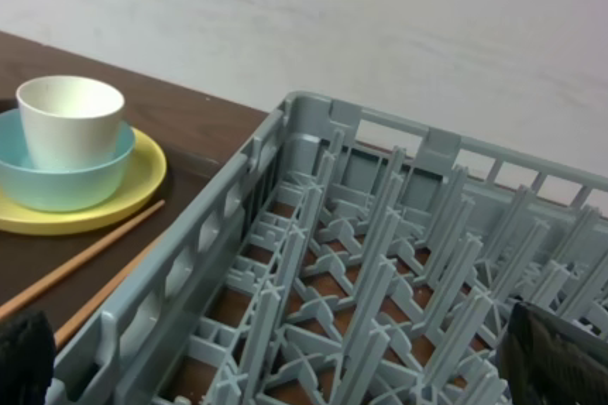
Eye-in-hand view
<question>Which way does the light blue bowl at pixel (52, 192) travel if it's shoved outward, away from the photo's middle, right or left?</question>
<answer>left</answer>
<question>If the camera had to dodge the light blue bowl at pixel (52, 192), which way should it dodge, right or left?</question>
<answer>right</answer>
